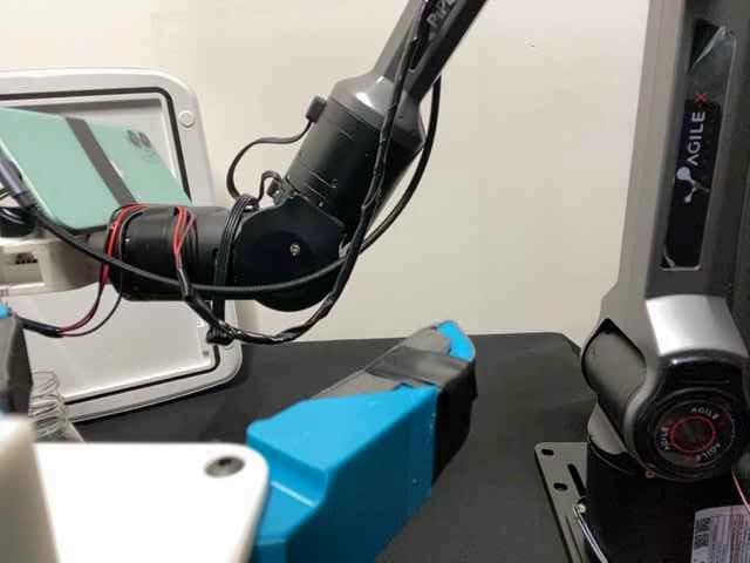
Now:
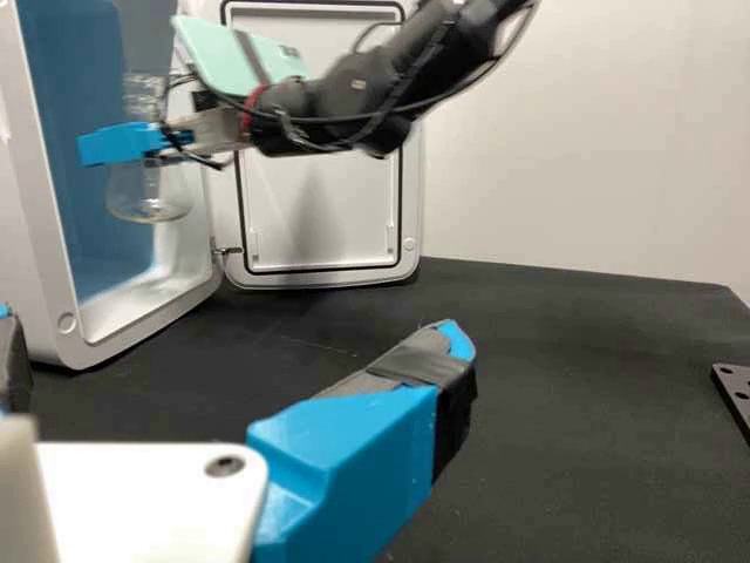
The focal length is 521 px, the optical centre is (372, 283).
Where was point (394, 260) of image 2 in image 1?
[212, 363]
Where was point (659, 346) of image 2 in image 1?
[487, 427]
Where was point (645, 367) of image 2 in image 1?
[470, 460]
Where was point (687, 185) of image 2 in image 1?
[504, 241]
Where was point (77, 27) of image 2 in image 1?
out of view
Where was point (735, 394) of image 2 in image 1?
[553, 486]
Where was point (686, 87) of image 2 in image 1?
[483, 148]
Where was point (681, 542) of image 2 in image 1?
out of view
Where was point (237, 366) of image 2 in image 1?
out of view
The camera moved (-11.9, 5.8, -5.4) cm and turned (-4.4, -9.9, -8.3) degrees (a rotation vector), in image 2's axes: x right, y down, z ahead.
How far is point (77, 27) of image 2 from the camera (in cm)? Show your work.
In image 1: out of view, so can't triangulate
Depth by eye ~ 56.7 cm
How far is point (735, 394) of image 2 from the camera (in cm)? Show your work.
In image 1: (553, 486)
Lens distortion: too large to triangulate
Depth by eye ~ 45.7 cm
